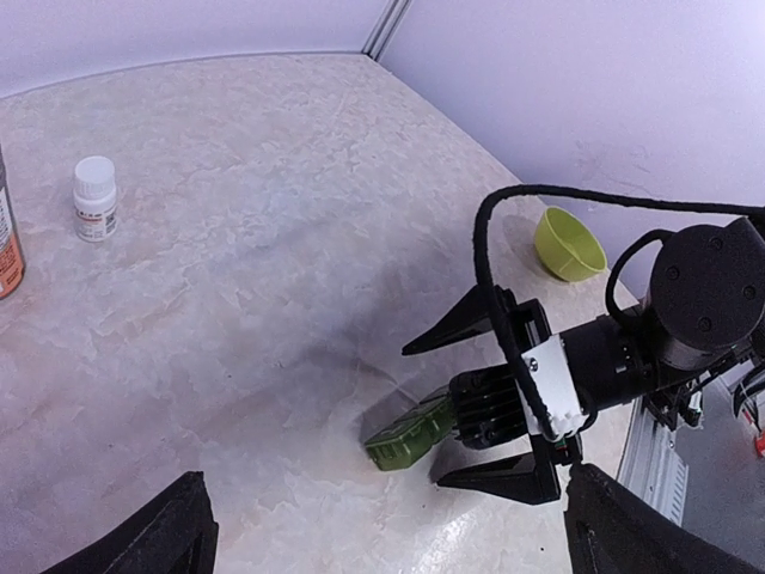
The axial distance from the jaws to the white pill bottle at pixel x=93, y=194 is 7 inches.
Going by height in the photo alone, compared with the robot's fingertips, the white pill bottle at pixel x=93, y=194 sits higher.
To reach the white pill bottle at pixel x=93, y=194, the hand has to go left.
